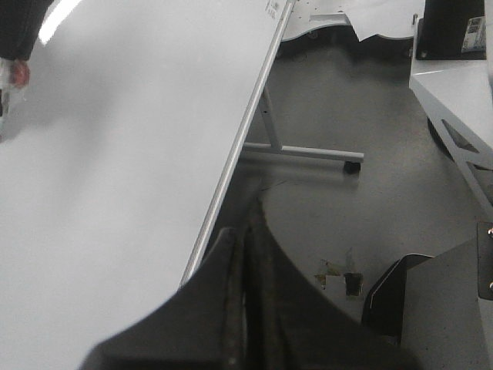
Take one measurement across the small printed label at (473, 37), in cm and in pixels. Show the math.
Actual size ≈ 3.9 cm
Endpoints: (473, 18), (473, 51)
Size in the image = 51 - 18 = 33 px
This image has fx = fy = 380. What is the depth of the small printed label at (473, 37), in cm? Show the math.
Depth = focal length × actual size / size in the image = 380 × 3.9 / 33 = 44.9 cm
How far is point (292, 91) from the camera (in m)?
1.590
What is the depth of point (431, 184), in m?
1.214
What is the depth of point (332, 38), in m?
1.710
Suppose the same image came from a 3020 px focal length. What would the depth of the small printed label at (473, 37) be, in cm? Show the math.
Depth = focal length × actual size / size in the image = 3020 × 3.9 / 33 = 356.9 cm
